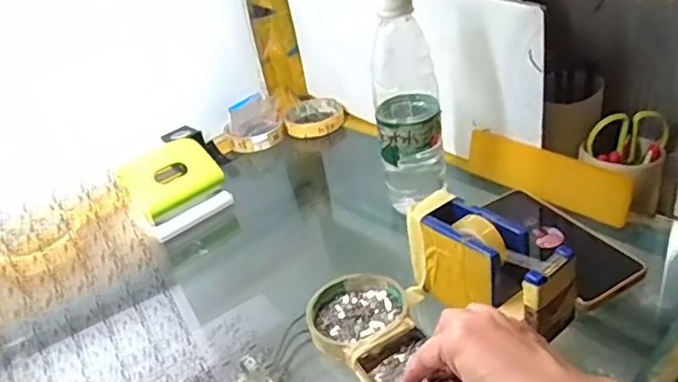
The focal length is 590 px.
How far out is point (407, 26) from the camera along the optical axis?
21.61 inches

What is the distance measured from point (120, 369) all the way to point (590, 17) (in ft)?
1.964

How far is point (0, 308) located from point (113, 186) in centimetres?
16.1

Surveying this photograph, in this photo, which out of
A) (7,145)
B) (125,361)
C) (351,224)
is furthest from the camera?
(351,224)

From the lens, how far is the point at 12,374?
53.3 centimetres

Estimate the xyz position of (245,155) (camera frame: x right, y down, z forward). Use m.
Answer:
(-0.128, -0.049, 0.831)

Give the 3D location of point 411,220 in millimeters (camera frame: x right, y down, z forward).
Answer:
(61, 24, 489)

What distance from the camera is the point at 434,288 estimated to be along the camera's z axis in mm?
505

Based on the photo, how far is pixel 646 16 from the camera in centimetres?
58.9

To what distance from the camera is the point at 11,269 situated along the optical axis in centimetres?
60.2

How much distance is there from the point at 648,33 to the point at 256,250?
0.619m

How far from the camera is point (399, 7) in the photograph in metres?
0.524

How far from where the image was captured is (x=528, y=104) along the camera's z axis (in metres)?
0.594

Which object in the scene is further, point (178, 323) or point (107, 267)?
point (107, 267)

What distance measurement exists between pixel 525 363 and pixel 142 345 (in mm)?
348

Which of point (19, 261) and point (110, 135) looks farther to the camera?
point (110, 135)

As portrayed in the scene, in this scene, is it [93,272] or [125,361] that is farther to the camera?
[93,272]

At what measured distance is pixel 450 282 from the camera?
0.481m

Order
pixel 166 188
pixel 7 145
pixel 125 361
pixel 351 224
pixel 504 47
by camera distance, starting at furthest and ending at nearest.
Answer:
pixel 351 224 → pixel 7 145 → pixel 166 188 → pixel 504 47 → pixel 125 361

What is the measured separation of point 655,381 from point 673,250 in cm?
19.3

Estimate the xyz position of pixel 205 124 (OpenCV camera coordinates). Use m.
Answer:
(-0.188, -0.094, 0.858)

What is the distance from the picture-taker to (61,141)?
2.779ft

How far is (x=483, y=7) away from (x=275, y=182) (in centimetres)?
49.0
